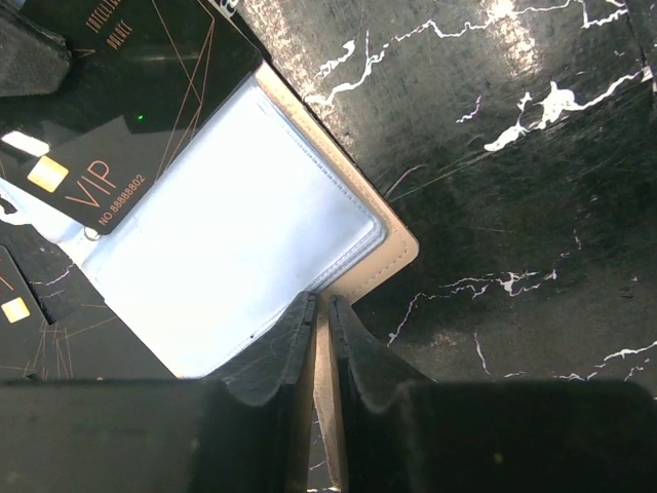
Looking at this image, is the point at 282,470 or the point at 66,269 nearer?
the point at 282,470

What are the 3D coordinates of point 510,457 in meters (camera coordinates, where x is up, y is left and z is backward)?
(-0.014, -0.012, -0.030)

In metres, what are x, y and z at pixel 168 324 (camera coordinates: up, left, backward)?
(-0.029, 0.059, -0.163)

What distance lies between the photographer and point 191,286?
157 millimetres

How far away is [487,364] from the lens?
149 mm

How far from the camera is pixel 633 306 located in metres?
0.134

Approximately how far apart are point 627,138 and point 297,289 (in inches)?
4.21

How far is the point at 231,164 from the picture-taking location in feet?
0.463

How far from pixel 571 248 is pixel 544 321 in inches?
1.00

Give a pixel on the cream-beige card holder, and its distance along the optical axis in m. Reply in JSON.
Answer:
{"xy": [400, 239], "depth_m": 0.141}

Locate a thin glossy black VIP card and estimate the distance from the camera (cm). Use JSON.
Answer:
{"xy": [97, 135], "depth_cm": 13.7}

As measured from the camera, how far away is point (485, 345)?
14.7cm

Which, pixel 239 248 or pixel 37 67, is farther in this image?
pixel 239 248

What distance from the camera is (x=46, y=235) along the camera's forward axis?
160 millimetres

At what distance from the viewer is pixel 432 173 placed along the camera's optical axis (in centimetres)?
13.5

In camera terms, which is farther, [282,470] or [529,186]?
[529,186]

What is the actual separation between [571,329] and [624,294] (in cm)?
1.9

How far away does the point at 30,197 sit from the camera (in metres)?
0.154

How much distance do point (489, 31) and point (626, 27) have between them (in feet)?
0.112
